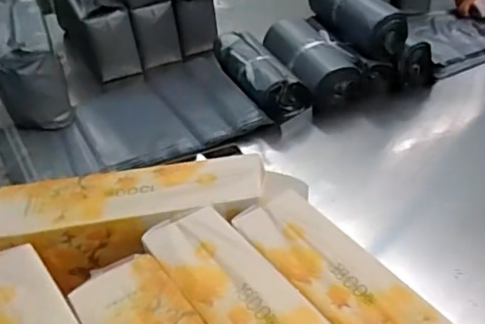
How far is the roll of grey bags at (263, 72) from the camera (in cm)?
101.9
